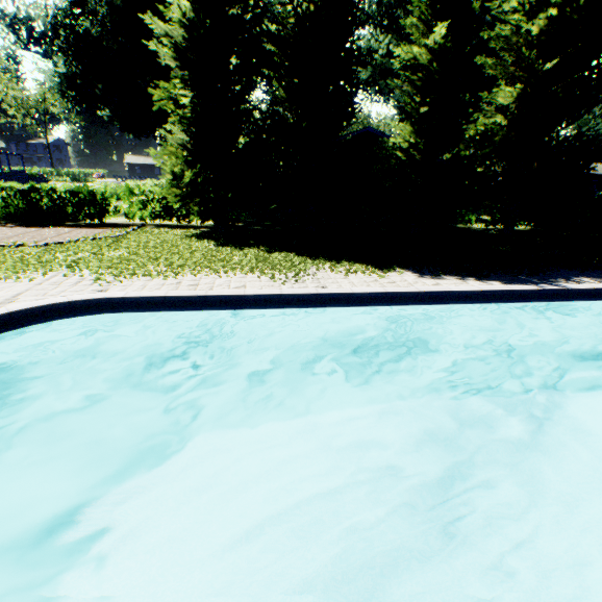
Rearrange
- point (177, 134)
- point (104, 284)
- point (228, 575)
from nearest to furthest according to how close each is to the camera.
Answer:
point (228, 575) < point (104, 284) < point (177, 134)

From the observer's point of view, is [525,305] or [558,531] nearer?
[558,531]

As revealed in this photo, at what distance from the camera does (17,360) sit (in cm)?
650

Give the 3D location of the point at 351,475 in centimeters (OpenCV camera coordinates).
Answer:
(94, 323, 626)

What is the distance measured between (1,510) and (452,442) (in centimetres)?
832

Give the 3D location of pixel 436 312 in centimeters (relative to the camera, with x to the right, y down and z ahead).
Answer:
(342, 29, 835)

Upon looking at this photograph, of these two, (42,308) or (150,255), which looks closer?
(42,308)

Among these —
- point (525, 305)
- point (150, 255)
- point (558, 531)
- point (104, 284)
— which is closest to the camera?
point (558, 531)

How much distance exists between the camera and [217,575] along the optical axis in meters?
4.81

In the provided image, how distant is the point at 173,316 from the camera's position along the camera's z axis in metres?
7.44

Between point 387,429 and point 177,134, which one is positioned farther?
point 177,134

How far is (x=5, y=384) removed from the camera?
643cm

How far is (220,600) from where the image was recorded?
4.54 m

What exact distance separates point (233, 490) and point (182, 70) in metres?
14.2

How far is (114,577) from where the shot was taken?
4.84 meters

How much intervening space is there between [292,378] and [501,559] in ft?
16.6

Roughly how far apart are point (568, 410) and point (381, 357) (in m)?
4.32

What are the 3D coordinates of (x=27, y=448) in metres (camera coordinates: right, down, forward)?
(-5.61, 3.02, 7.01)

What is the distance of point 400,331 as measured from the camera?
840 cm

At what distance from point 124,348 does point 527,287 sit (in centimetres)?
991

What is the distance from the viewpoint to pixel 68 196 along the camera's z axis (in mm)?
15573

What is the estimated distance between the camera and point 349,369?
858 cm

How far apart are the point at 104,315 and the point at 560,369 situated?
38.5 feet
